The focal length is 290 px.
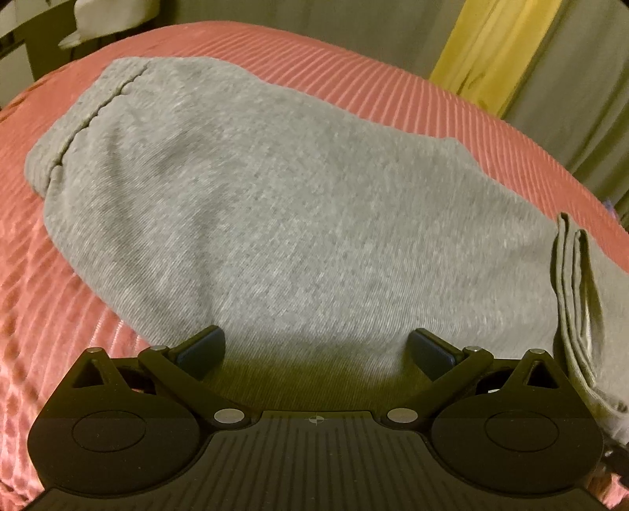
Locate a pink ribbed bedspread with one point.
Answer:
(353, 75)

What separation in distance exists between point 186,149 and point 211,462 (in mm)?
168

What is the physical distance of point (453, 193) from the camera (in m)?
0.194

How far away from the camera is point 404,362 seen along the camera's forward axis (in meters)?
0.144

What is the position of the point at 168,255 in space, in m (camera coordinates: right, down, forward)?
(-0.070, -0.005, 0.131)

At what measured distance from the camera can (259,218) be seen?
0.161 metres

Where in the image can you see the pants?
(577,307)

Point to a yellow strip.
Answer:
(484, 50)

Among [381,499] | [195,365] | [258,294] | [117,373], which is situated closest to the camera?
[381,499]

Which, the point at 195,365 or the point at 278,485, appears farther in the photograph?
the point at 195,365

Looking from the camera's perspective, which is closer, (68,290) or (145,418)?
(145,418)

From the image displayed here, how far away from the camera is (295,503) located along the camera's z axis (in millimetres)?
38

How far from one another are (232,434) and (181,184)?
13.7cm

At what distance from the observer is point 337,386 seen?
13.4cm

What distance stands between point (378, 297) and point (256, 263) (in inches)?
2.62

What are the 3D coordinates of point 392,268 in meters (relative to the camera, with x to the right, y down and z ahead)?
(0.045, 0.001, 0.166)

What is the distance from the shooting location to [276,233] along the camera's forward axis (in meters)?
0.160

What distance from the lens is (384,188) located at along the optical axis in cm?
18.7

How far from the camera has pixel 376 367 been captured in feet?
0.463

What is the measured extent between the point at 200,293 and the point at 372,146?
15.4 centimetres
